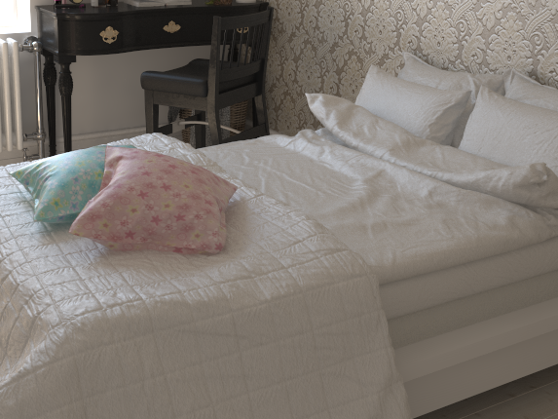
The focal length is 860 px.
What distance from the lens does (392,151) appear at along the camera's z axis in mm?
2718

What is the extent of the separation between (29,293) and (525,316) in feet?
3.98

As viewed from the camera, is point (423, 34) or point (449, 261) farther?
point (423, 34)

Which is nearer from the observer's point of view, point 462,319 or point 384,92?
point 462,319

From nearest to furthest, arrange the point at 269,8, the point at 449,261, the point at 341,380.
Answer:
the point at 341,380, the point at 449,261, the point at 269,8

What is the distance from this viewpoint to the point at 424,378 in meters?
2.12

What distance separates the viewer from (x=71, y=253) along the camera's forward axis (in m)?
2.03

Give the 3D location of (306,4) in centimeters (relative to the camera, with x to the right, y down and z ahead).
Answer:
(13, -97, 401)

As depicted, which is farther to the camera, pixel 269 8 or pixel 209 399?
pixel 269 8

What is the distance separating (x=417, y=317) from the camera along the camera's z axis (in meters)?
2.11

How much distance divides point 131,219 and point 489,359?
95cm

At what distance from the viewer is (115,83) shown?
440 centimetres

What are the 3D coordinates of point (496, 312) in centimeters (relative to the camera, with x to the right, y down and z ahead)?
(55, 25, 224)

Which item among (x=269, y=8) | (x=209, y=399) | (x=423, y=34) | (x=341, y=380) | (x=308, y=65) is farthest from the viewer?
(x=308, y=65)

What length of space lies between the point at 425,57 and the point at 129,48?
143cm

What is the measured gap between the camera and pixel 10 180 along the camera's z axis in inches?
99.4

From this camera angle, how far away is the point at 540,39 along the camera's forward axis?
2.82m

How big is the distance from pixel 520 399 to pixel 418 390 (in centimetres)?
44

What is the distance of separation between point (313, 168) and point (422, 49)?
908 millimetres

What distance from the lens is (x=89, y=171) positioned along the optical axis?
7.32 ft

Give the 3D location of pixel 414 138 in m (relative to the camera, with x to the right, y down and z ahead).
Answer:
(0.44, -0.23, 2.76)

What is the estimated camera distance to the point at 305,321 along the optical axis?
1.85 metres

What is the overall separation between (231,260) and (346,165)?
852 mm
